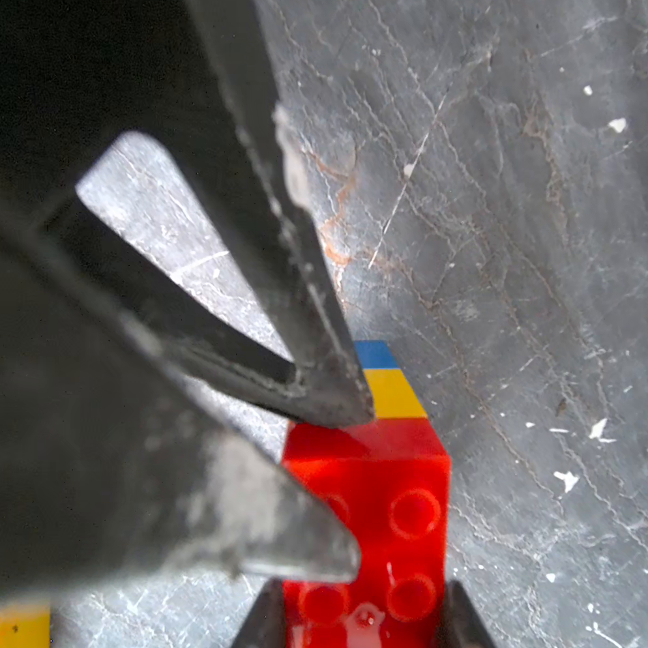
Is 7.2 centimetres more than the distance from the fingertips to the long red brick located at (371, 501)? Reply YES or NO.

YES

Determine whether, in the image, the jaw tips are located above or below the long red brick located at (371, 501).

below

